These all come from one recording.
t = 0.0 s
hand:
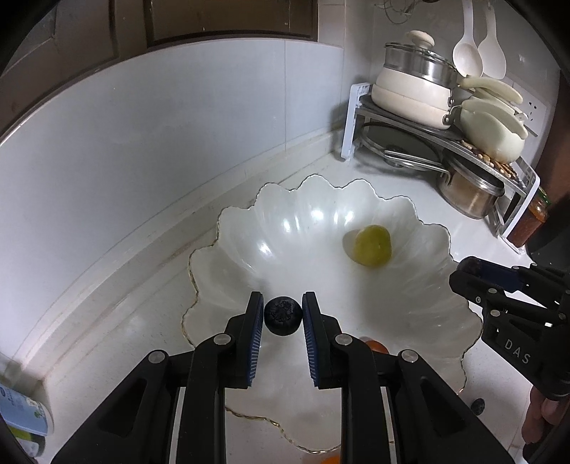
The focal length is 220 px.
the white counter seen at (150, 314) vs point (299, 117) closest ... the white counter seen at (150, 314)
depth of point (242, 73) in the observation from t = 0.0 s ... 0.211 m
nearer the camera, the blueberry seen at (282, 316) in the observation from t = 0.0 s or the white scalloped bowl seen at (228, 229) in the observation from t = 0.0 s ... the blueberry
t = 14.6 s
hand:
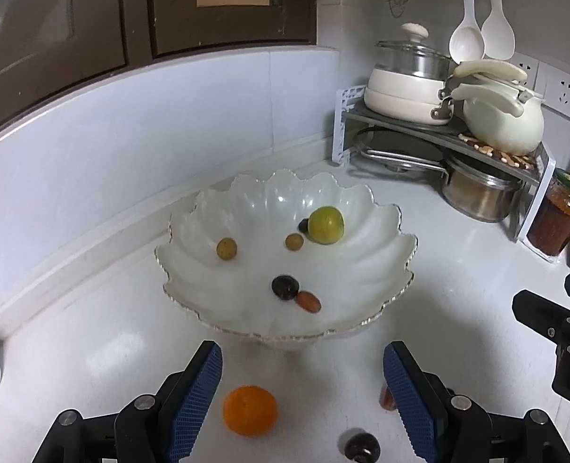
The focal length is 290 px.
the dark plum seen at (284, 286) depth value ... 0.299 m
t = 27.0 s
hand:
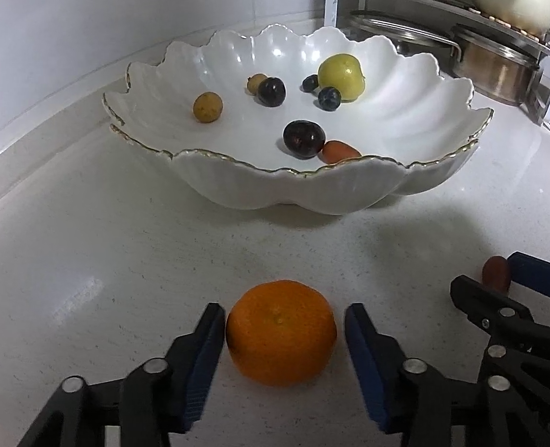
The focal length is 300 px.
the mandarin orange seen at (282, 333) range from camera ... 0.099 m
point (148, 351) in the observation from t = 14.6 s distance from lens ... 0.267 m
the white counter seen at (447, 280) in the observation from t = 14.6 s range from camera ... 0.331 m
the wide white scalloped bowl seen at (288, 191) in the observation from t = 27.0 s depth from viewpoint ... 0.126 m
